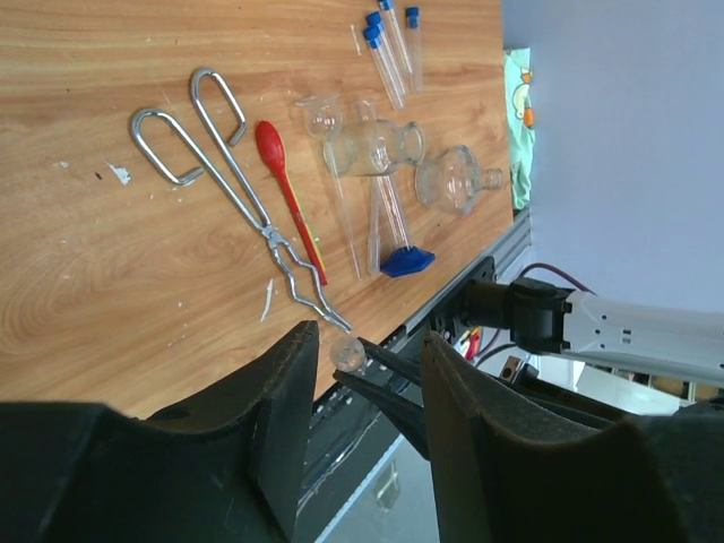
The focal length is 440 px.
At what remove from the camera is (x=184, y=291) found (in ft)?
0.943

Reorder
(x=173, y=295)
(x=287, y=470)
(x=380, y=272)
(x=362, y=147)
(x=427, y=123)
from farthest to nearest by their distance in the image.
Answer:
(x=427, y=123) → (x=380, y=272) → (x=362, y=147) → (x=173, y=295) → (x=287, y=470)

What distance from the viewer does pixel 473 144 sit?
0.621 m

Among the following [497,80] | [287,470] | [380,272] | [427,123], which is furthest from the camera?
[497,80]

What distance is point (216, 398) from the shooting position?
0.081 metres

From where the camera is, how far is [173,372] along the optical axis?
0.286 metres

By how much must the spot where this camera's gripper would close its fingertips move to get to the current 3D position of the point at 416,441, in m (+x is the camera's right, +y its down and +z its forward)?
(0.024, 0.061, 0.063)

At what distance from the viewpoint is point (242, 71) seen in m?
0.307

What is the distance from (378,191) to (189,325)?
0.760 feet

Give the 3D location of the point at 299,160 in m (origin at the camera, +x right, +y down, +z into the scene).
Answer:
(-0.057, -0.093, 0.358)

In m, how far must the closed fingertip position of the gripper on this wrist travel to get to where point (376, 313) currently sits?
0.316

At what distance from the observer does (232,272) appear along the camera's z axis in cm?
31.6

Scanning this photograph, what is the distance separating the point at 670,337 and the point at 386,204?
32.7 cm

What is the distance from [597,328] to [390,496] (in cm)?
30.8

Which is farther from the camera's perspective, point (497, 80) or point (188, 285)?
point (497, 80)

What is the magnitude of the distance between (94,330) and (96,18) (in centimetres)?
16.8

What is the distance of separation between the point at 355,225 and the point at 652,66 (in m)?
0.559

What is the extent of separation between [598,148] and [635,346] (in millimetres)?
407

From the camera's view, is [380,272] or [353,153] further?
[380,272]

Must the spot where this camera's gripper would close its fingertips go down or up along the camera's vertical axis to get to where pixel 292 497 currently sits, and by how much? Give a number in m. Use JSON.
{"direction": "down", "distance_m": 0.035}

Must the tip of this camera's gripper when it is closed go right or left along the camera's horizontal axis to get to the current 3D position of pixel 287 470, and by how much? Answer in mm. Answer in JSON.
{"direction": "left", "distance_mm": 17}

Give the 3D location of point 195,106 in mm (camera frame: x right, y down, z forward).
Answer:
(-111, -108, 280)

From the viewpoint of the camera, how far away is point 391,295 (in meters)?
0.487

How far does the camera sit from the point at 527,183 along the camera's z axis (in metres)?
0.820

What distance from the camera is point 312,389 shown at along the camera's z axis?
0.445ft

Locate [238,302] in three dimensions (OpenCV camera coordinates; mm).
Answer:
(-95, 20, 322)

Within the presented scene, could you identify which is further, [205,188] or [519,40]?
[519,40]
